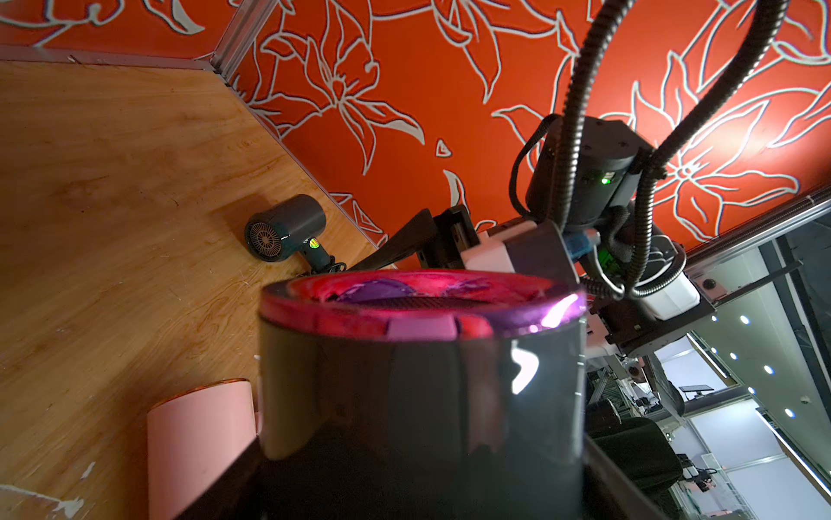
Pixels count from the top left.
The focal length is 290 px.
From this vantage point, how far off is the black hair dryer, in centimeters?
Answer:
43.5 cm from the camera.
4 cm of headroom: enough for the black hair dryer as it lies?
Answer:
No
